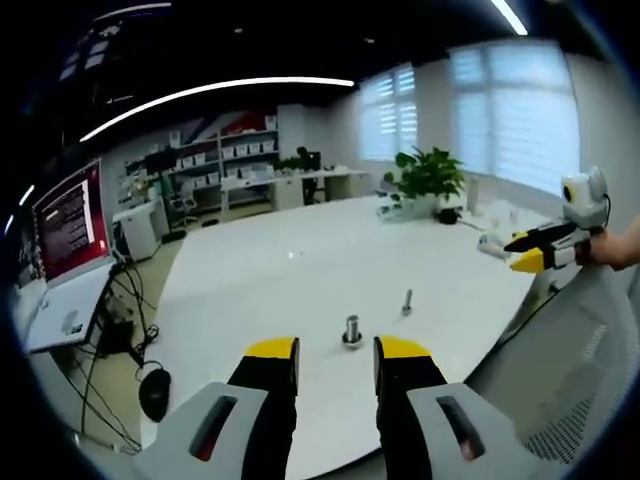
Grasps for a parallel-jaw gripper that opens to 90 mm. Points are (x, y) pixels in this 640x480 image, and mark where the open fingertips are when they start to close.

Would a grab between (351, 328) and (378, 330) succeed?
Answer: No

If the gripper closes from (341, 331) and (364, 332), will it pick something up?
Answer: Yes

